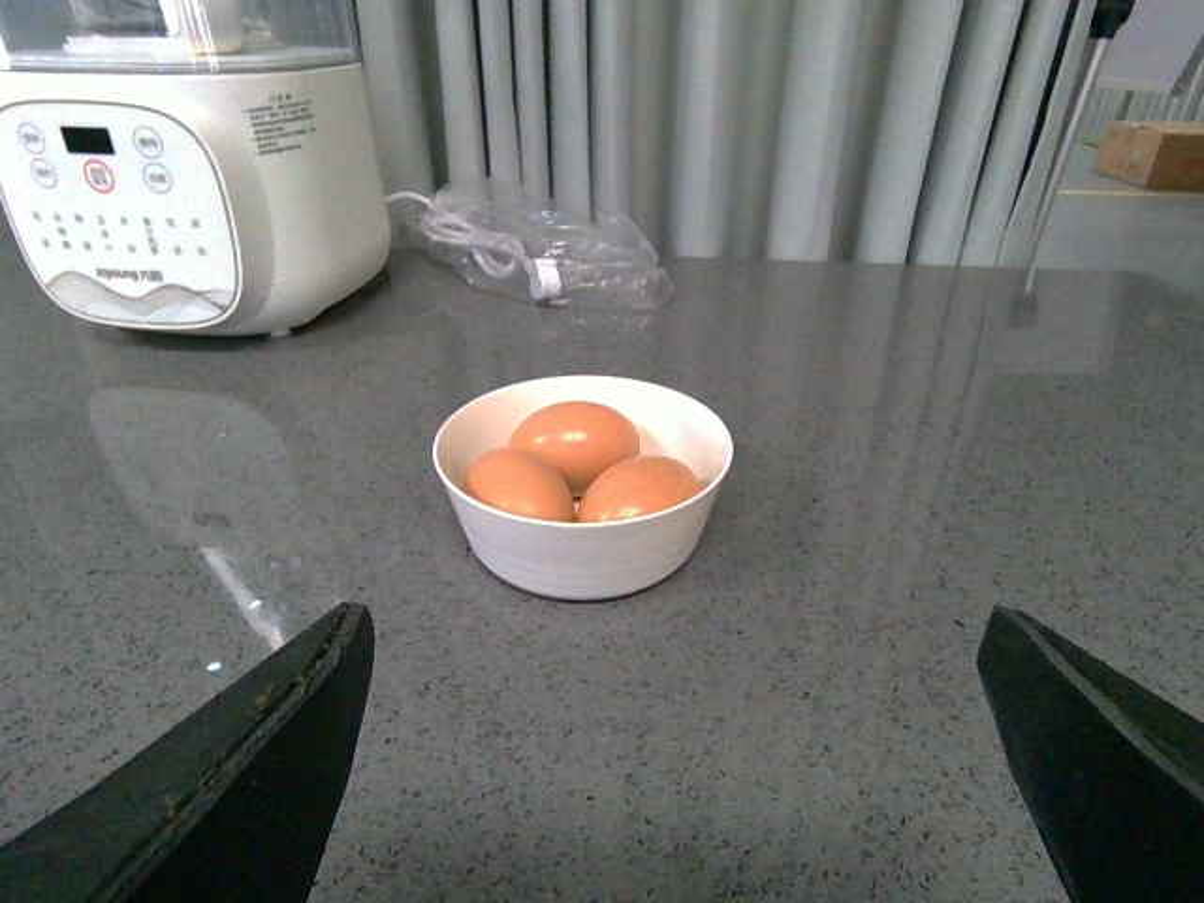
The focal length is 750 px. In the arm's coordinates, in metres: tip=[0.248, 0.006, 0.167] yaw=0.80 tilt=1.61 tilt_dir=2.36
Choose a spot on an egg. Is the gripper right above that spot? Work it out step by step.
Egg: pixel (646, 484)
Where the gripper would land: below the image
Gap right in the image ≈ 0.007 m
Gap up in the image ≈ 0.165 m
Image right, in the arm's axes = (cos(yaw), sin(yaw)) = (cos(0.80), sin(0.80)) = (0.697, 0.717)
Image up, in the arm's axes = (-sin(yaw), cos(yaw)) = (-0.717, 0.697)
Move = gap right × image right + gap up × image up = 0.007 × (0.697, 0.717) + 0.165 × (-0.717, 0.697) = (-0.113, 0.120) m
Goal = tip + move = (0.248, 0.006) + (-0.113, 0.120) = (0.135, 0.126) m
Distance to move = √((-0.113)² + 0.120²) = 0.165 m
Lined up (within 0.02 m)? 0.165 ≥ 0.02, so no
